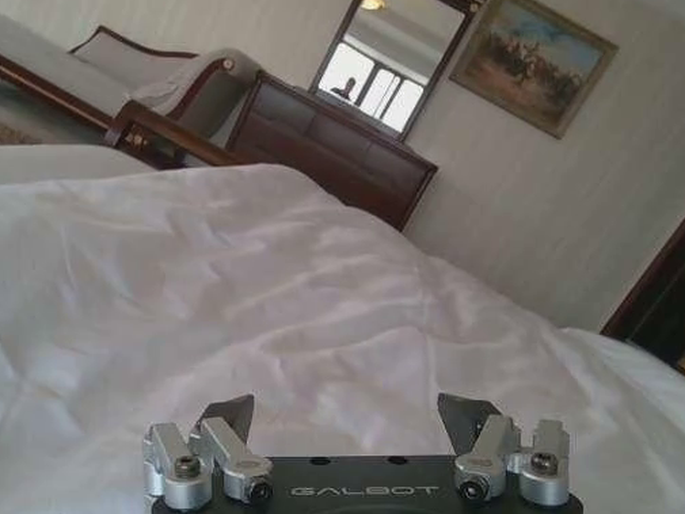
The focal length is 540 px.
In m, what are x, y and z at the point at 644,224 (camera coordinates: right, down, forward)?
(1.935, -0.205, 3.514)

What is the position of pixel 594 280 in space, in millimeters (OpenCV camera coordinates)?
(1667, 156, 3600)

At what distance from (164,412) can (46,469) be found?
8.2 centimetres

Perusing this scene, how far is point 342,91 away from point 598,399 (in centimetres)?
285.8

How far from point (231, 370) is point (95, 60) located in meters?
3.608

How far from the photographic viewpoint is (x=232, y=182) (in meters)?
0.985

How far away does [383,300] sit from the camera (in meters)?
0.819

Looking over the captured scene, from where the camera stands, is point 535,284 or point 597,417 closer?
point 597,417

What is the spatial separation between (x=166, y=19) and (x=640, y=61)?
2943 millimetres

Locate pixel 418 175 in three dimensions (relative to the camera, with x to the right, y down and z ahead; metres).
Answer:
(0.429, -0.459, 3.095)

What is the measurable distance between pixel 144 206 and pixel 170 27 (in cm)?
334.7

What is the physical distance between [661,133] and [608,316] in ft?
3.920

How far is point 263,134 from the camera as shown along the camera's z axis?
10.186ft

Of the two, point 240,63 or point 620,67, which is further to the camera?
point 620,67

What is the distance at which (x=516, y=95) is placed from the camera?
3.412 meters

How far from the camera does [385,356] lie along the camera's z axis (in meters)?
0.614

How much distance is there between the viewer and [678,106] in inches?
132.69

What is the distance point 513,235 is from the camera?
3582 mm

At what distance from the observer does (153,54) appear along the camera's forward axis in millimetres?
3410

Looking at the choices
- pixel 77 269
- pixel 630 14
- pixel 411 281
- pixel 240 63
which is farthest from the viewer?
pixel 630 14

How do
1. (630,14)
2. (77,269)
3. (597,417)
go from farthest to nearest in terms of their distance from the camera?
(630,14) → (597,417) → (77,269)

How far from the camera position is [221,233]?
687 mm

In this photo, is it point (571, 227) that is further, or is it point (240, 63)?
point (571, 227)
